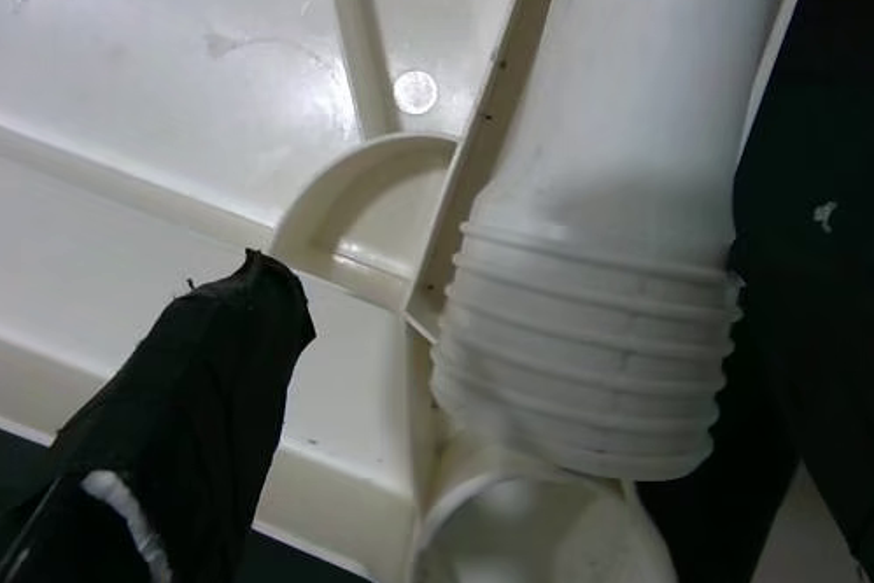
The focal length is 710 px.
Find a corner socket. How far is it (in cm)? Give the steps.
Position in the image: (540, 557)
Opposite edges: (421, 525), (650, 525)
Apparent size = 650 - 421 = 229 px
Actual size ≈ 5.1 cm
Depth = focal length × actual size / apparent size = 710 × 5.1 / 229 = 15.8 cm
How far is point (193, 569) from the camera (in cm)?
6.4
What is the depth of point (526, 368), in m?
0.110
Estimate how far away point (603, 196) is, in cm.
11.1
